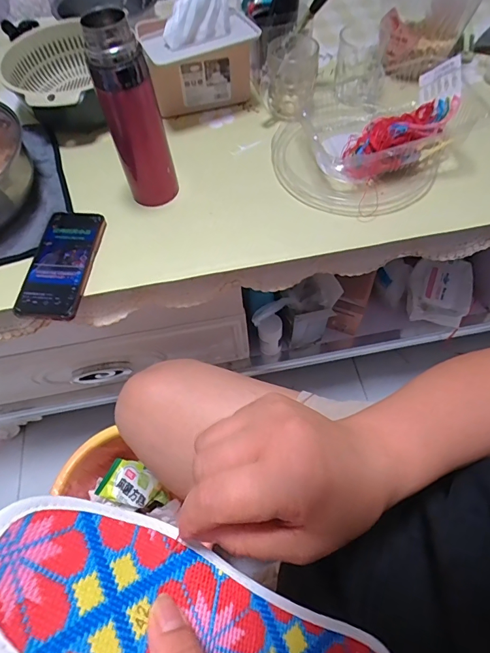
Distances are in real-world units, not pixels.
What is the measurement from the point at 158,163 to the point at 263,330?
14.33 inches

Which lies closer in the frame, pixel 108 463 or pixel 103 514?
pixel 103 514

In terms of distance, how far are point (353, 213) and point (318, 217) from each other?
4.6 centimetres

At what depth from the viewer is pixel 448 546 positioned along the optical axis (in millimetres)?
259

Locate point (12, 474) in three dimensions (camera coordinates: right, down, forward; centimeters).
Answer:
(-52.3, 33.2, 88.4)

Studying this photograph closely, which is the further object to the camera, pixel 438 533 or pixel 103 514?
pixel 438 533

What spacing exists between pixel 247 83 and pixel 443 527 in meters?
0.680

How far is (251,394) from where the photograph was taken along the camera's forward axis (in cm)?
45.8

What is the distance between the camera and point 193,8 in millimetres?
554

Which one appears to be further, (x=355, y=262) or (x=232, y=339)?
(x=232, y=339)

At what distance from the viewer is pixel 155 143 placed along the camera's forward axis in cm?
49.3

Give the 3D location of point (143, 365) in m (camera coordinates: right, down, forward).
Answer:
(-0.190, 0.073, 0.736)

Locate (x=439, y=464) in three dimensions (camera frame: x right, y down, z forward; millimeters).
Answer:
(122, 86, 246)

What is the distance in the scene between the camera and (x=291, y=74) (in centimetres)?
57.3

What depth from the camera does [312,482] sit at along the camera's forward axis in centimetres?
17.8

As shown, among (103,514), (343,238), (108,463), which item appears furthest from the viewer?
(108,463)

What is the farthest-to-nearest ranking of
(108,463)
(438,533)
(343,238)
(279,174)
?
(108,463)
(279,174)
(343,238)
(438,533)

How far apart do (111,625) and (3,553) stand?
5.8 centimetres

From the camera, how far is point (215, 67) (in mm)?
601

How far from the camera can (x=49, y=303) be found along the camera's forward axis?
1.566 feet

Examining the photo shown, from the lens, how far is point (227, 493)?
0.180 m

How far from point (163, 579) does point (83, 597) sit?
0.142 feet

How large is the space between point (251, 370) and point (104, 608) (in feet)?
2.210
